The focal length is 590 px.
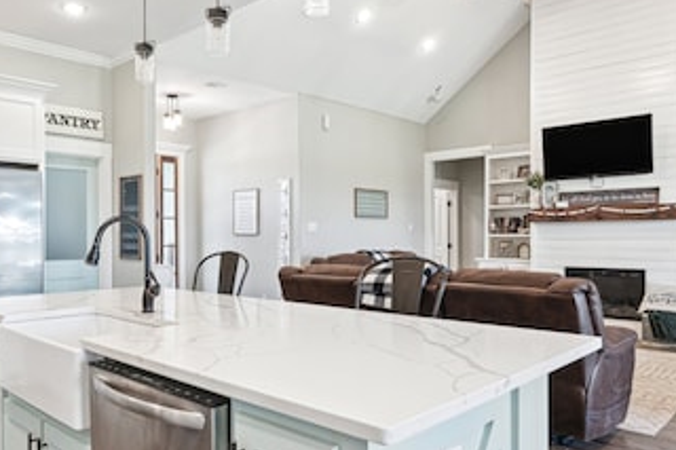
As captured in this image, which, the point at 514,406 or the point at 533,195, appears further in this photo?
the point at 533,195

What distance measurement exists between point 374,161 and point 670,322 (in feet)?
14.2

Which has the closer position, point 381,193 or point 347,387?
point 347,387

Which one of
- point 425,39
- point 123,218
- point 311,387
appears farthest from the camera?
point 425,39

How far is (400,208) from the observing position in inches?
384

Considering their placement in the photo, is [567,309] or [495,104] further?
[495,104]

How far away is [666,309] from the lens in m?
7.17

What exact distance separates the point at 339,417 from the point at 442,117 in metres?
9.67

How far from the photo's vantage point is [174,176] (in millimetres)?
8947

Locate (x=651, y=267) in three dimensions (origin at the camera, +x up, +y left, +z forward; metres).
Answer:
(-0.50, -3.55, 7.46)

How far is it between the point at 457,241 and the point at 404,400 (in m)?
10.3

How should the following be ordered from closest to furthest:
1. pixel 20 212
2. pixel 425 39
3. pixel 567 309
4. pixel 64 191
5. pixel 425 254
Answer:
pixel 567 309 → pixel 20 212 → pixel 64 191 → pixel 425 39 → pixel 425 254

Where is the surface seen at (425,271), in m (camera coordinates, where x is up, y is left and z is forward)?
(-0.24, -0.42, 3.10)

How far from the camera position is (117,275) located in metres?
5.18

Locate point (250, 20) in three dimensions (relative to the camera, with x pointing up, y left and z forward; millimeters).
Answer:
(2221, 982, 6354)

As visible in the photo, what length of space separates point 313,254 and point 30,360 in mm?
6214

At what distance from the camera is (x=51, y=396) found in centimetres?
180

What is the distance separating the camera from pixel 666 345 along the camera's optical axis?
6834mm

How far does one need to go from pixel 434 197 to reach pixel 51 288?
7253 mm

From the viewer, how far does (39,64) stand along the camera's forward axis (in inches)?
185

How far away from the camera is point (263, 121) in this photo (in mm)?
8308

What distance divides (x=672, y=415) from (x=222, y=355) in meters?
3.71

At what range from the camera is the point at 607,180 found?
7.90 metres
